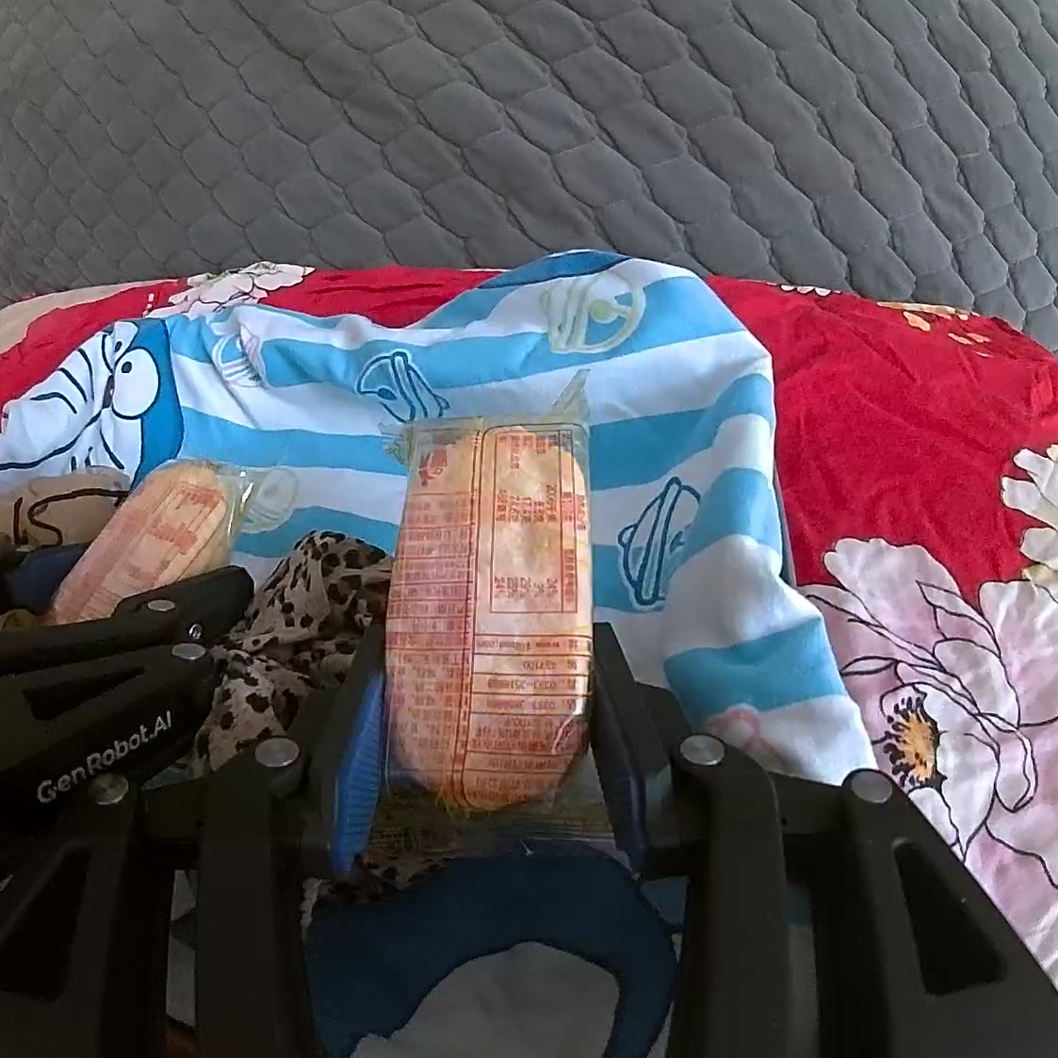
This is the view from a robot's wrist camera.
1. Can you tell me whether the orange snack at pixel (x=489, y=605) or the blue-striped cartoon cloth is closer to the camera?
The orange snack
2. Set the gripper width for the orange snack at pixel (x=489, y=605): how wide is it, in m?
0.038 m
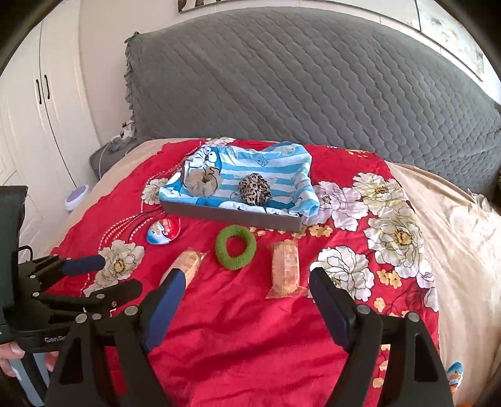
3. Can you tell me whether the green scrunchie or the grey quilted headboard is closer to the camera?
The green scrunchie
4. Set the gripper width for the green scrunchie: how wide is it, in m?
0.068 m
